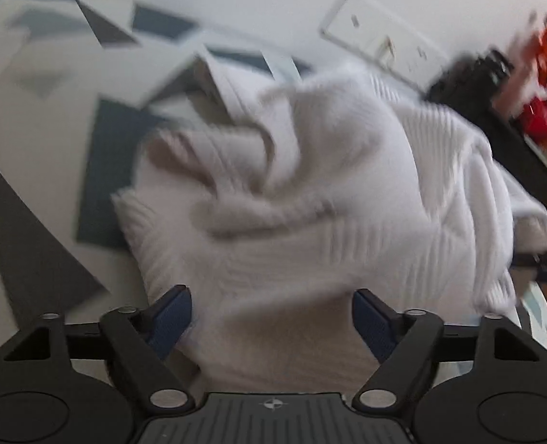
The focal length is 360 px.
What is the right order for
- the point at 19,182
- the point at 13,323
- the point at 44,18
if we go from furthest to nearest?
1. the point at 44,18
2. the point at 19,182
3. the point at 13,323

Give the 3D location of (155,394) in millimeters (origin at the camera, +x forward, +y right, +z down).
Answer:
(62, -23, 34)

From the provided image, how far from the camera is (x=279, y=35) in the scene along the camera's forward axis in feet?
1.765

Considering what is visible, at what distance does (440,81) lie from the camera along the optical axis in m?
0.675

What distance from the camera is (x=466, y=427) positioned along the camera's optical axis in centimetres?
4.9

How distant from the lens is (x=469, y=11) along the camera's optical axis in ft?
1.827

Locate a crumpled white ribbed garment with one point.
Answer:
(342, 190)

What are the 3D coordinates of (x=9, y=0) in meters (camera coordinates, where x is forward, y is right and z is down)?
(0.285, -0.327, -0.270)

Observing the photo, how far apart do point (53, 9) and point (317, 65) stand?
448mm

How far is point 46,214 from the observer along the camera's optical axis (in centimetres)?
17.8

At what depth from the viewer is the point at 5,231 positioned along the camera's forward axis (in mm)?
155

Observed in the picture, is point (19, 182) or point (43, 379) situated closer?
point (43, 379)

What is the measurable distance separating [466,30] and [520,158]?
0.298m

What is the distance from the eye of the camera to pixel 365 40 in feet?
1.889

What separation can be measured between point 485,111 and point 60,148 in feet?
2.768

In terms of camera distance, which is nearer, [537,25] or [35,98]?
[35,98]

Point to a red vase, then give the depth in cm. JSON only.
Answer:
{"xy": [544, 123], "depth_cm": 66.1}

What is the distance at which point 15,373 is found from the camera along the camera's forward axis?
5.8cm

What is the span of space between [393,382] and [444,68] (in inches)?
30.53
